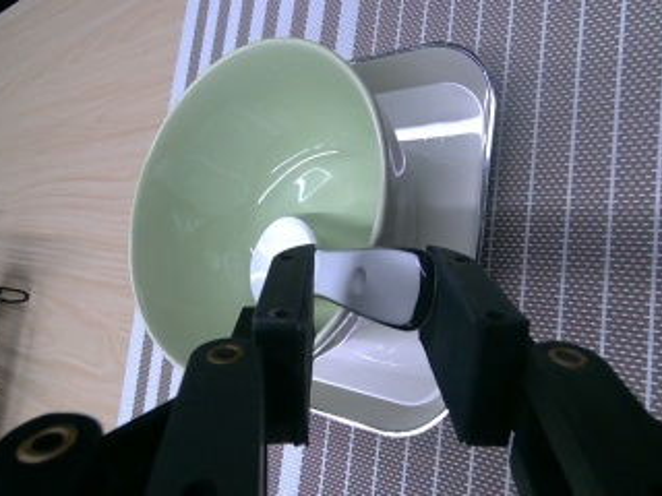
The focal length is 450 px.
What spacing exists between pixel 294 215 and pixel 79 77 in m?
0.320

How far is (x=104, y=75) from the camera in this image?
1.230 feet

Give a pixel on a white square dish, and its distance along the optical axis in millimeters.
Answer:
(439,125), 187 millimeters

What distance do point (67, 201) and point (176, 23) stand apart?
0.176 meters

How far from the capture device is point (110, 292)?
317 mm

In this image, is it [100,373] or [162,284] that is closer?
[162,284]

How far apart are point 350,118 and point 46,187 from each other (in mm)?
353

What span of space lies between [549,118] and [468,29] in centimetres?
5.6

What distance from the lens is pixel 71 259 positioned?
0.358 m

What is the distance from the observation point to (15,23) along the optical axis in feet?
1.729

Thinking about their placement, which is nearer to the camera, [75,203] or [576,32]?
[576,32]

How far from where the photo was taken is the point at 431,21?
7.96 inches

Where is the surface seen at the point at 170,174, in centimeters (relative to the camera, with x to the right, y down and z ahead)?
(-7.0, -3.2, 19.4)

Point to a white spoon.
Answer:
(373,284)

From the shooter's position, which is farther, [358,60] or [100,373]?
[100,373]

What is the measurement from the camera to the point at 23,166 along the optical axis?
1.460ft

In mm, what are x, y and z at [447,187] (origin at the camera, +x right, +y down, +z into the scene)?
(47, -25, 182)

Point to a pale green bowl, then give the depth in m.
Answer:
[238, 176], 0.207 m

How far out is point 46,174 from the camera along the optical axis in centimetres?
41.0

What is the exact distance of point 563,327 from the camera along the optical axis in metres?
0.154
